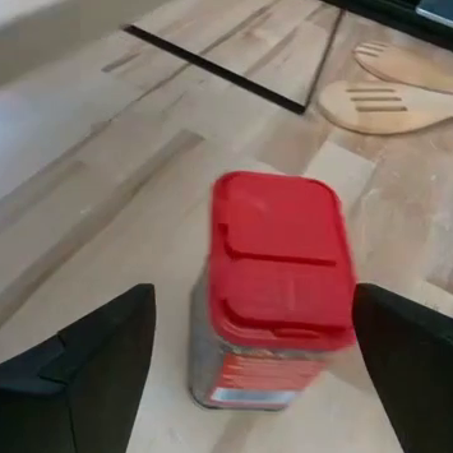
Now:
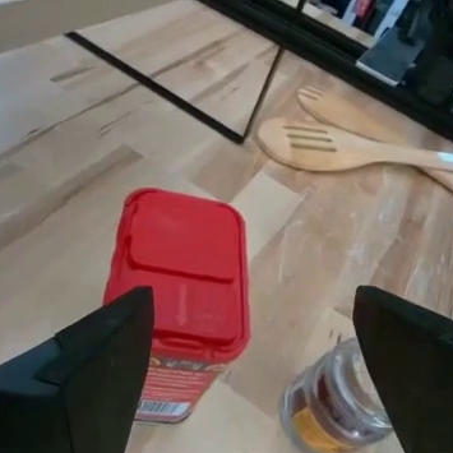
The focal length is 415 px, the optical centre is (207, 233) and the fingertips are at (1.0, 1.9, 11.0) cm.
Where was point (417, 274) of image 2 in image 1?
out of view
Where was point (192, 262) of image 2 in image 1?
[293, 246]
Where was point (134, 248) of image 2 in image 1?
[232, 236]
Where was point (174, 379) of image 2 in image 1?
[282, 369]
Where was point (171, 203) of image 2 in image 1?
[260, 185]
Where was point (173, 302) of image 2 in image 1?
[279, 290]
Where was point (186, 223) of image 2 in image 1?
[278, 204]
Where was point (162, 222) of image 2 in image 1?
[256, 206]
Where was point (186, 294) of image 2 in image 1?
[292, 280]
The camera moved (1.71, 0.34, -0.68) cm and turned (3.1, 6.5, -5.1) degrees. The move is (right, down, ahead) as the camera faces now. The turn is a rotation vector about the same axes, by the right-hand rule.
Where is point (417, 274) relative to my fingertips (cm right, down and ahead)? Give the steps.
Same point in image 1: out of view, so can't triangulate
Estimated depth ≈ 29.9 cm
Right of the camera ≈ 15.3 cm
Down from the camera ≈ 3.0 cm
Offset = (right, down, depth) − fingertips = (15.3, 3.0, 29.9) − (1.0, 1.9, 11.0) = (14.3, 1.1, 18.9) cm
Is that point where the fingertips would close? no
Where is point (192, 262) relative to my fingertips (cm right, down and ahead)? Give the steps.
Same point in image 1: (293, 246)
Lens distortion: small
With the camera's turn undone = (293, 246) rotated by (-3.1, -6.5, 5.1) degrees = (243, 274)
Disparity in x = 243 − 192 = 51 px
Pixels from centre = 243 − 207 = 36 px
Depth = (focal length × move right − pixels from centre × move ahead) ÷ disparity = (415 × 1.71 − 36 × (-0.68)) ÷ 51 = (709.65 − (-24.48)) ÷ 51 = 734.13 ÷ 51 = 14.4 cm
Right of the camera = (x − centre x) × depth ÷ focal length = (192 − 207) × 14.4 ÷ 415 = -0.5 cm
Down from the camera = (y − centre y) × depth ÷ focal length = (262 − 233) × 14.4 ÷ 415 = 1.0 cm
Offset = (right, down, depth) − fingertips = (-0.5, 1.0, 14.4) − (1.0, 1.9, 11.0) = (-1.5, -0.9, 3.4) cm
Is that point where the fingertips would close? no
